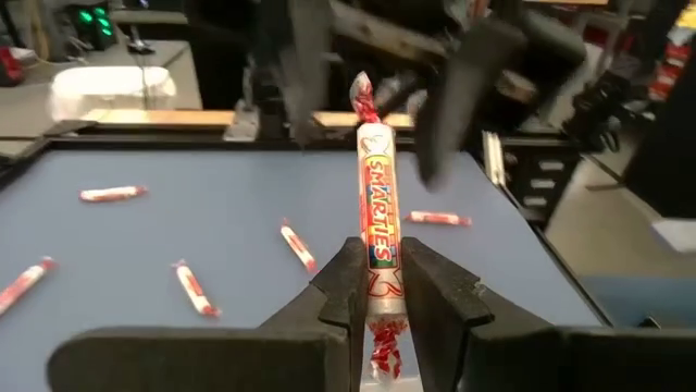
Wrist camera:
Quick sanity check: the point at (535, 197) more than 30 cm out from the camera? Yes
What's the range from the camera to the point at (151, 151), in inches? 23.3 in
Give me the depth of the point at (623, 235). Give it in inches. 68.7 in
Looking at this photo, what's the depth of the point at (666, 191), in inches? 73.4 in
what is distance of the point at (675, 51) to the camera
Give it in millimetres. 2487 mm
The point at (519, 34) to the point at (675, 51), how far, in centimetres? 337.3 cm
